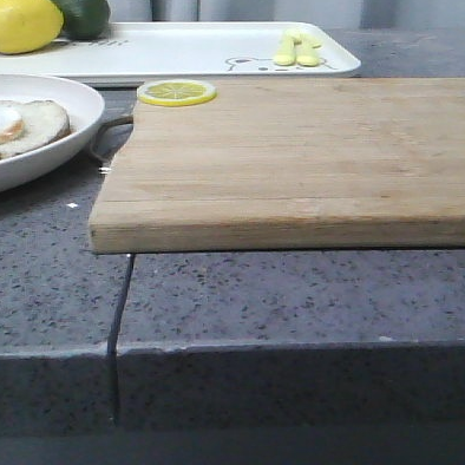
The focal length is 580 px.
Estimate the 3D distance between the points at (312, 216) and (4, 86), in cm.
28.8
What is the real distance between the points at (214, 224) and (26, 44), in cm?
43.9
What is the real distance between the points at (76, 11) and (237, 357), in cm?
54.4
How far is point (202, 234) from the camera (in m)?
0.257
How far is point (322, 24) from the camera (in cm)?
82.5
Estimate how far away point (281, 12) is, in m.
0.853
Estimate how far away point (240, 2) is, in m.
0.811
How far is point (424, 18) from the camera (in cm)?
85.6
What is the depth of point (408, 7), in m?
0.872
